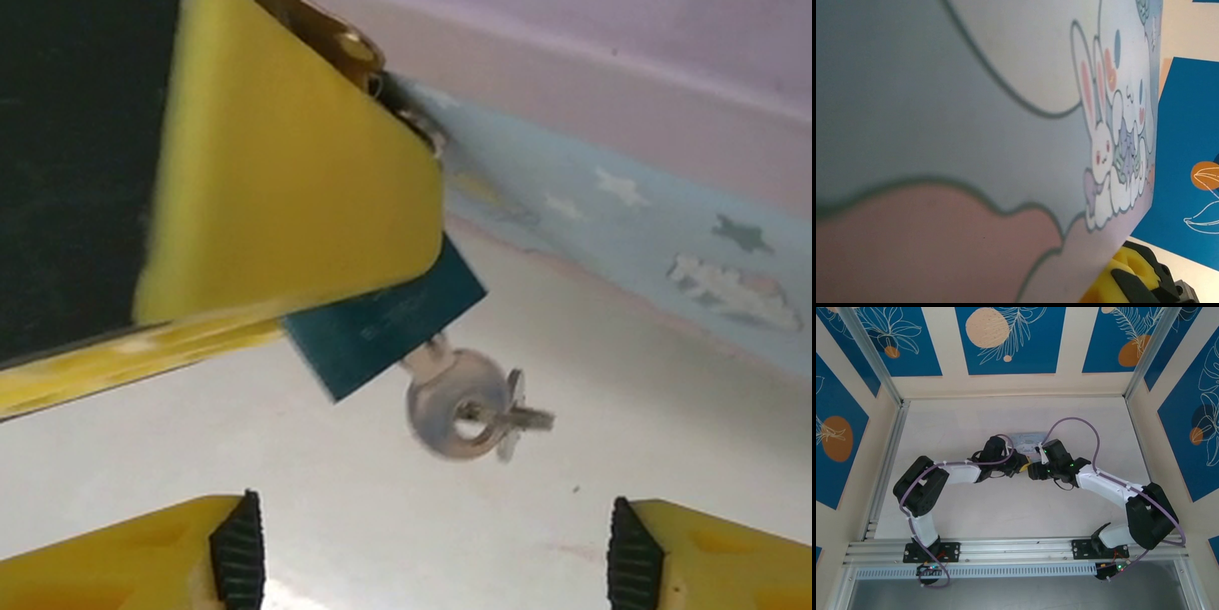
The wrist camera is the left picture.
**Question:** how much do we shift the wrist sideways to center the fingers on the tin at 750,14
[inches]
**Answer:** right: 1.0 inches

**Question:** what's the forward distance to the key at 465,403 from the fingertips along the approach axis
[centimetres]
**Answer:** 1.8 centimetres

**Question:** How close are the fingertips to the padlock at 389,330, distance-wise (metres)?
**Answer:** 0.026 metres

